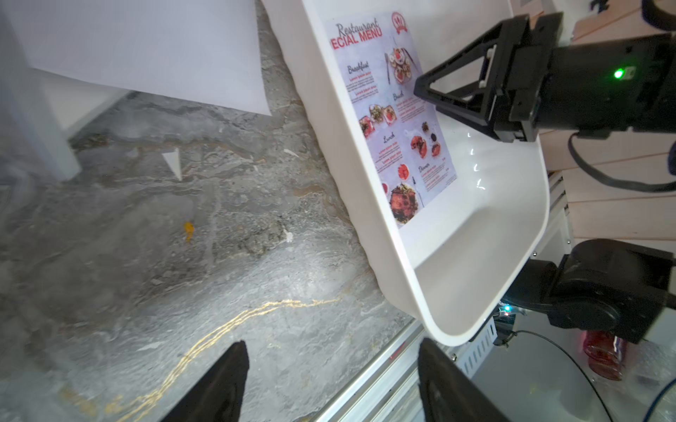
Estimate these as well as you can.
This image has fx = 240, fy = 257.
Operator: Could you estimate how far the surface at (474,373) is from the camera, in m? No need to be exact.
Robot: 0.32
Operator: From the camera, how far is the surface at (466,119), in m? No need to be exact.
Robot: 0.22
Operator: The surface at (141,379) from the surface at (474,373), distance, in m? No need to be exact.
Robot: 0.37
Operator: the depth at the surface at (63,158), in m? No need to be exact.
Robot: 0.13
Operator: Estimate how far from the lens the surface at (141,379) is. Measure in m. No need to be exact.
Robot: 0.15
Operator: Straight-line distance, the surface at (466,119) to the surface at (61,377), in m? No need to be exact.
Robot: 0.33
